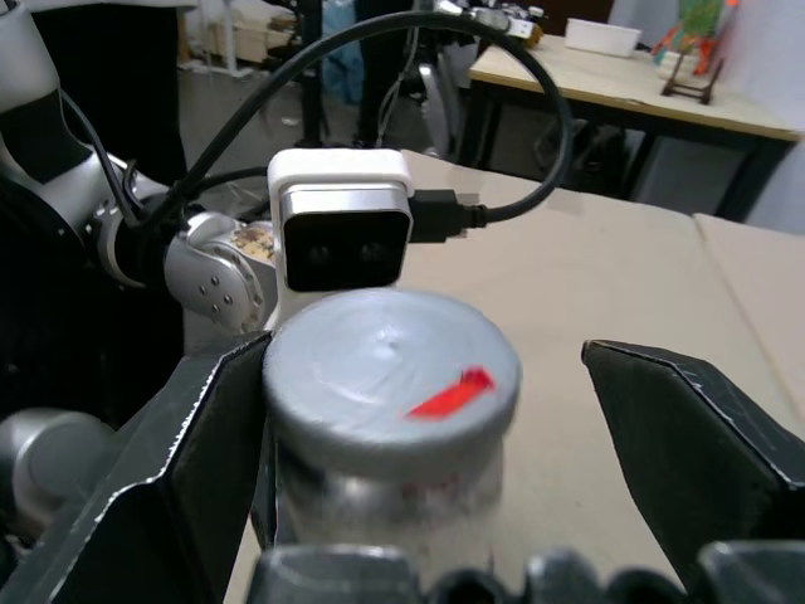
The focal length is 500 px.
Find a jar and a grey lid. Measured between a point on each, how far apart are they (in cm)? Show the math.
Jar: pixel (393, 384), depth ~ 8.1 cm
Grey lid: pixel (365, 355), depth ~ 8.7 cm
Offset in the image plane ~ 0.6 cm
Depth offset = 8.7 - 8.1 = 0.6 cm
Distance = sqrt(offset in the image plane**2 + depth offset**2) = sqrt(0.6**2 + 0.6**2) = 0.8 cm
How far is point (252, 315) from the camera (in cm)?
27.1
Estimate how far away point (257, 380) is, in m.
0.09
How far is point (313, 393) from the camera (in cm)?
7.8
